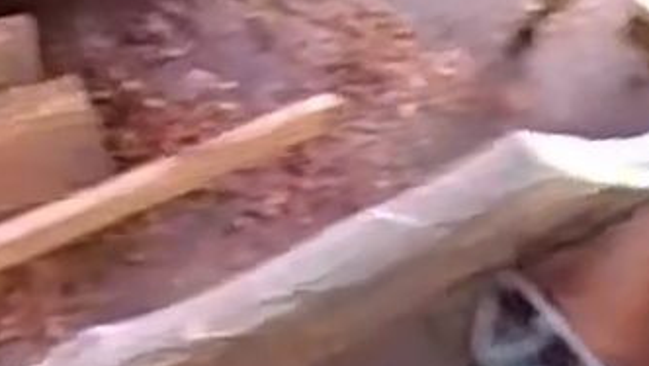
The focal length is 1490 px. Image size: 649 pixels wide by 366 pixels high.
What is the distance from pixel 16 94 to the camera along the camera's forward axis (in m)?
1.667

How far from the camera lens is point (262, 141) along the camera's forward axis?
36.09 inches

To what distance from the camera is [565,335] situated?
0.668 meters

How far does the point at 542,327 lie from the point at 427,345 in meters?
0.054

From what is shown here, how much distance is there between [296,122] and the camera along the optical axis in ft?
3.013

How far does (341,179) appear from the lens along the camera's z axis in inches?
72.42

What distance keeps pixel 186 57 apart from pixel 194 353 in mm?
1354

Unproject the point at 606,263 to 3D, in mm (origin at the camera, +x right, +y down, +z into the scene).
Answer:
(136, 39, 718)

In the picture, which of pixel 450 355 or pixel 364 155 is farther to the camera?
pixel 364 155

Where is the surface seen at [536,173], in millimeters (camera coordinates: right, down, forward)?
(96, -4, 678)

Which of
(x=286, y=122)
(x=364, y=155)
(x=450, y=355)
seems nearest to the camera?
(x=450, y=355)

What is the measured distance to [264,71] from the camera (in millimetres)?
1937

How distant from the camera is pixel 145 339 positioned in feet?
2.014

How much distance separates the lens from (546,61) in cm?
191.5

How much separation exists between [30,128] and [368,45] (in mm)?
524

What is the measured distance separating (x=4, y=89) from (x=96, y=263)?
22.3cm

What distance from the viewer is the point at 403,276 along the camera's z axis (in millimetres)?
654

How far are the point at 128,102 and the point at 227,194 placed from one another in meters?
0.177

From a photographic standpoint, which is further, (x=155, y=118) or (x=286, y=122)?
(x=155, y=118)

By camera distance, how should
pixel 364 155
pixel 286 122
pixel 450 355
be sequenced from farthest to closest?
pixel 364 155, pixel 286 122, pixel 450 355

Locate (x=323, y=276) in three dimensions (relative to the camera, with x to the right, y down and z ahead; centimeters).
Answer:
(0.0, 3.9, 62.0)

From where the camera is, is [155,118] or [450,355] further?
[155,118]

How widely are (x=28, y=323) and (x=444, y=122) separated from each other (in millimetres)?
565
